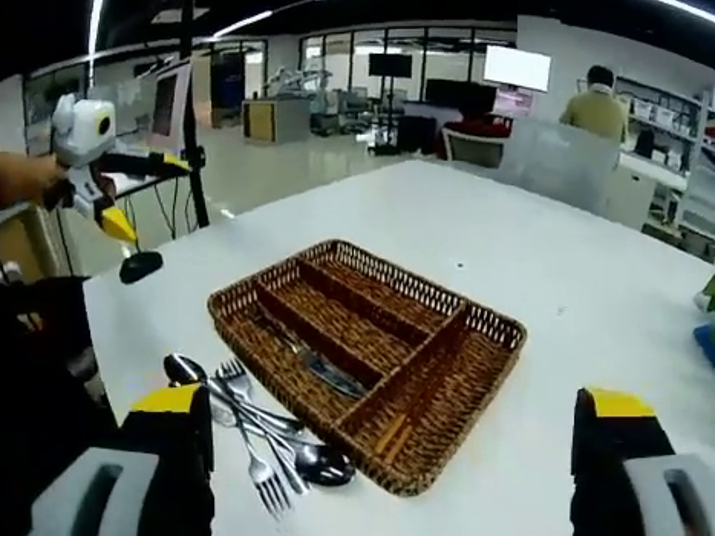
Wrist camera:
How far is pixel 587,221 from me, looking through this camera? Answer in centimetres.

86.2 centimetres

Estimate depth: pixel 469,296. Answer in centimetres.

52.2 centimetres

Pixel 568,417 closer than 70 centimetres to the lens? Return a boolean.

True

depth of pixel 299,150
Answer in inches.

179.0 inches

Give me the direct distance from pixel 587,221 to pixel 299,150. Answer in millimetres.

4334 millimetres

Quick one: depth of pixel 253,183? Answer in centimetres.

329.9 centimetres

